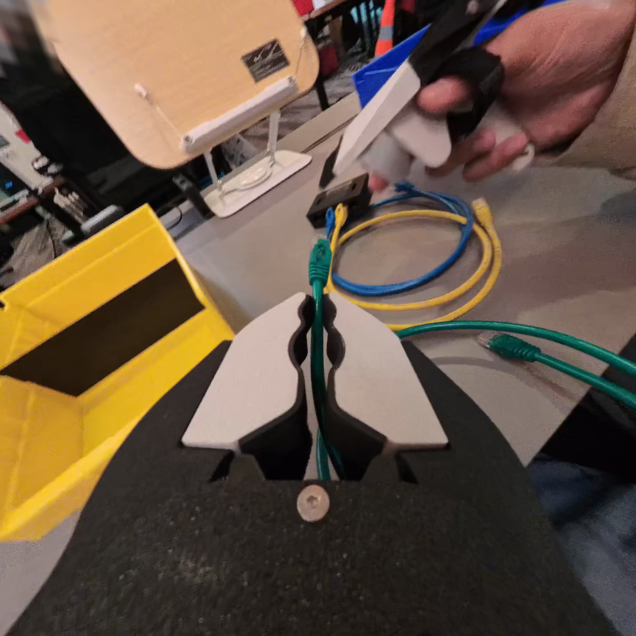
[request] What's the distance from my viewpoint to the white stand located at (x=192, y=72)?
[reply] 39.8 cm.
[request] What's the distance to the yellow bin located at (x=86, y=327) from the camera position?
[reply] 27.6 cm.
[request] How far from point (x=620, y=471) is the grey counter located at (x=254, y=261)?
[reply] 47.0 cm.
